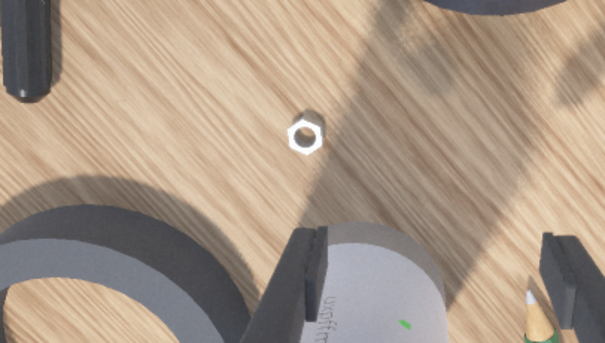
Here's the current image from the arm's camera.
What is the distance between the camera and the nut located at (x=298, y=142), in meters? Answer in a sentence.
Along the camera's viewing axis, the nut located at (x=298, y=142) is 0.200 meters out.
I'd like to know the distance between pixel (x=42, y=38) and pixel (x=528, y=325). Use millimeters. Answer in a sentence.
Pixel (x=42, y=38) and pixel (x=528, y=325) sit about 171 millimeters from each other.
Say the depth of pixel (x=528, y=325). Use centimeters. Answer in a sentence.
Looking through the camera, pixel (x=528, y=325) is about 20.5 centimeters away.
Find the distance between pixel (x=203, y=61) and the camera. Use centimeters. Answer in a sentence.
The z-distance from the camera to pixel (x=203, y=61) is 19.9 centimeters.
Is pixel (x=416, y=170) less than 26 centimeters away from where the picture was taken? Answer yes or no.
Yes.
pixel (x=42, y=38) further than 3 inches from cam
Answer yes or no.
Yes.
